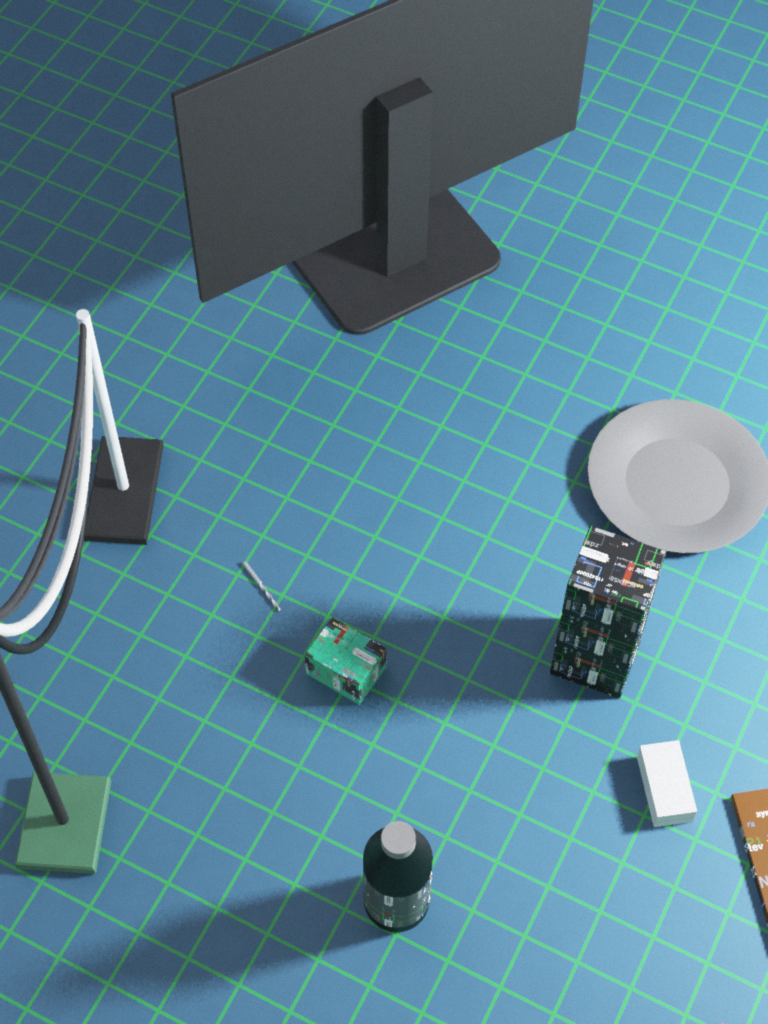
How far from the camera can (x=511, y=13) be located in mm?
1815

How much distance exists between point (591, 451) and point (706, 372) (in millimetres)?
189

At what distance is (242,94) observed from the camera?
168.3 cm

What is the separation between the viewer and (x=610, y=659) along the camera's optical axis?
1.676 meters

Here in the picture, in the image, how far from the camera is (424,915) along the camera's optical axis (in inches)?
63.39

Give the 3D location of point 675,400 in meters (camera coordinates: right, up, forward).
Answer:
(0.328, 0.125, 1.910)

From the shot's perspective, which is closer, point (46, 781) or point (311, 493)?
point (46, 781)

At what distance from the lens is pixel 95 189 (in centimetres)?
209.8

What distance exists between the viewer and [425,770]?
1695 millimetres

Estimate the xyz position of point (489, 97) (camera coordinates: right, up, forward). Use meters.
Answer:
(0.118, 0.465, 1.905)

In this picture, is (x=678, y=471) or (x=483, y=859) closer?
(x=483, y=859)

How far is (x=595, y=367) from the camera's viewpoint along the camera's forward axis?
1.958 metres

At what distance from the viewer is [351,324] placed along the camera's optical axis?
1.976m

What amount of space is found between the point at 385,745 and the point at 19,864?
375mm

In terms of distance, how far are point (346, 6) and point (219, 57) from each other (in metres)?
0.191

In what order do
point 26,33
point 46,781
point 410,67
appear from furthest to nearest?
point 26,33 > point 410,67 > point 46,781

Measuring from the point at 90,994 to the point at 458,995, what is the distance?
0.342 meters

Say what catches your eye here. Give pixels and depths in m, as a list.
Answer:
- plate (679, 476): 1.875 m
